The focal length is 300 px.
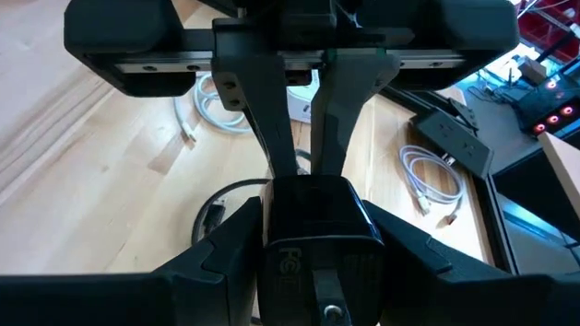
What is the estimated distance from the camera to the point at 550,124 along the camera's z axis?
2813 millimetres

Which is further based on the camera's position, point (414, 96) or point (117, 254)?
point (414, 96)

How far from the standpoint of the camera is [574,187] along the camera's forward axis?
791 millimetres

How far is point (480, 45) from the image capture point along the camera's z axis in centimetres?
12.7

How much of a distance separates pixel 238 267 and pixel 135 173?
250 millimetres

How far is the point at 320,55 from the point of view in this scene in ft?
0.452

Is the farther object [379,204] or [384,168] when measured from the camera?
[384,168]

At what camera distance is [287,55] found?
134mm

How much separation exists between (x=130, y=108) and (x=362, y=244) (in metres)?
0.317

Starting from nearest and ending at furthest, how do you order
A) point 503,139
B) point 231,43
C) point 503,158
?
point 231,43 < point 503,158 < point 503,139

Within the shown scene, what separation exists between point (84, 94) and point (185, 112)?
0.329ft

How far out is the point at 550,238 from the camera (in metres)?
2.061

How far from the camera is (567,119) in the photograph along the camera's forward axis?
2706 mm

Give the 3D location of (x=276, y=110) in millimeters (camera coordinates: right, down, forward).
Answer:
(-6, -23, 128)

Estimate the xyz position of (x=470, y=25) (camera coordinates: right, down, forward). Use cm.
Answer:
(7.5, -5.8, 12.5)

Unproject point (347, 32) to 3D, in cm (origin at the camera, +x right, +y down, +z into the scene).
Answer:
(2.5, -5.6, 12.9)

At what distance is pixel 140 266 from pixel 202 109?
18.6 centimetres

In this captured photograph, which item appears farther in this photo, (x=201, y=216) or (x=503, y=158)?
(x=503, y=158)

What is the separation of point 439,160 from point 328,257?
480mm

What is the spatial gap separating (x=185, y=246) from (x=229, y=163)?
101 mm

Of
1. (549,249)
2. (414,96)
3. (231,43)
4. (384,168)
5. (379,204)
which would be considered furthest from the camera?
(549,249)

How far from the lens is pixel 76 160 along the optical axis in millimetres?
262

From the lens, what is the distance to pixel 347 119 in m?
0.132
